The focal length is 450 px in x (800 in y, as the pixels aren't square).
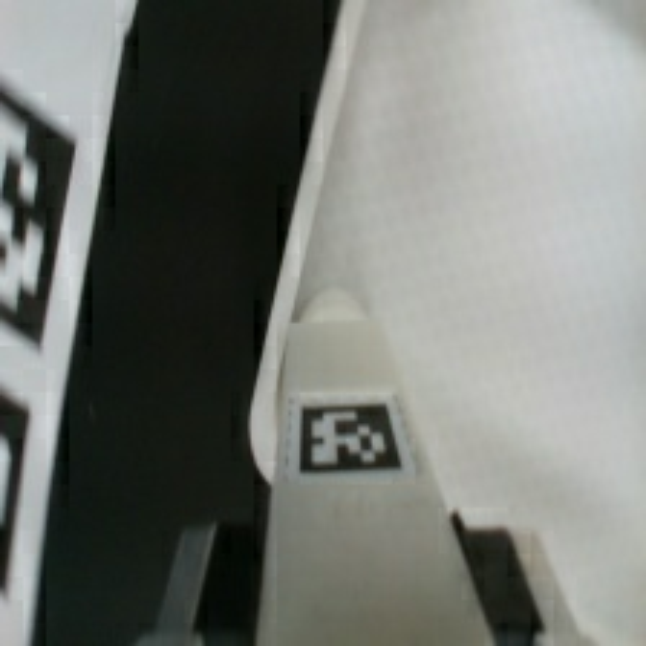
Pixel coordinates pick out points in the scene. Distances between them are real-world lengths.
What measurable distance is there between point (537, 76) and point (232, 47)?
0.379 ft

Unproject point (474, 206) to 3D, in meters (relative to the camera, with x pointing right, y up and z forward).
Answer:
(0.057, 0.024, 0.177)

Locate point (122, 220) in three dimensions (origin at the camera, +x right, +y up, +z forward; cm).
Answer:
(-8.0, 2.1, 17.9)

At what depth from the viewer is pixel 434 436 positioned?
0.185 m

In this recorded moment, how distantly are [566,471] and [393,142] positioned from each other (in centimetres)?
10.3

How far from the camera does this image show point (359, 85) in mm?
173

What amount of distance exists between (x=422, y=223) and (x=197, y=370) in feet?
0.314

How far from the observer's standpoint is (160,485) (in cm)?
18.9

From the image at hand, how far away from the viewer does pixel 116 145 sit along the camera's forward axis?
0.579 ft

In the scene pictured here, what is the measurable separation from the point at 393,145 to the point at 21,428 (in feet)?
0.537

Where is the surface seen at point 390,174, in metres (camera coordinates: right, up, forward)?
(0.024, 0.031, 0.176)

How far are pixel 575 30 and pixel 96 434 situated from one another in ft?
0.680

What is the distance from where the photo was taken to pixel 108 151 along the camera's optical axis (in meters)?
0.177

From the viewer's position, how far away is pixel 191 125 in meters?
0.176

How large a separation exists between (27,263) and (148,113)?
6.0 centimetres

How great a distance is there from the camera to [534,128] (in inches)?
6.86

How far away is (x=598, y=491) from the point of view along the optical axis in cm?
18.6

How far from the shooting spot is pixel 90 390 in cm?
18.6
